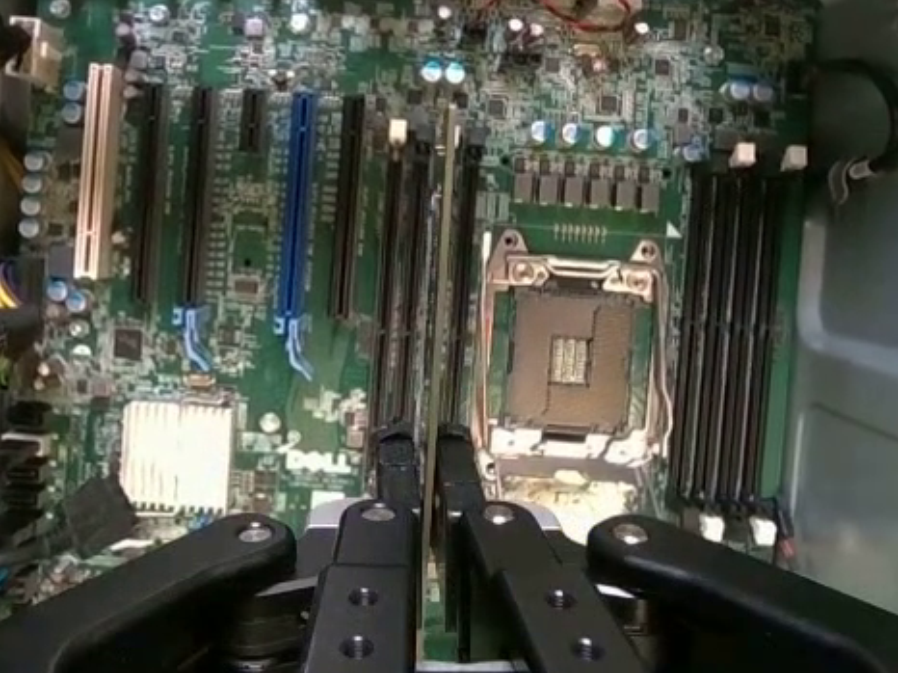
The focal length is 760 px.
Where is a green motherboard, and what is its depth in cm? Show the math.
Location: (334, 172)
Edges: (44, 261), (691, 247)
Size in the image = sqrt((691 - 44)**2 + (261 - 247)**2) = 647 px
Physical size ~ 26.6 cm
Distance = focal length * physical size / size in the image = 760 * 26.6 / 647 = 31.2 cm
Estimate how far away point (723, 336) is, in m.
0.307
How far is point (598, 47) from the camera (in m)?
0.307
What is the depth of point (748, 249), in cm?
30.5
